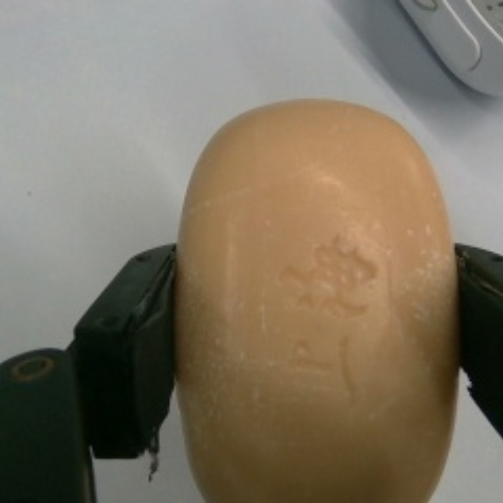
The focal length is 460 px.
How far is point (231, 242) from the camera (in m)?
0.080
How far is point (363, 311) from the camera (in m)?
0.077
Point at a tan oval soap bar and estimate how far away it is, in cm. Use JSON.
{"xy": [317, 330], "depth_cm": 7.6}
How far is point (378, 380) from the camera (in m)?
0.076
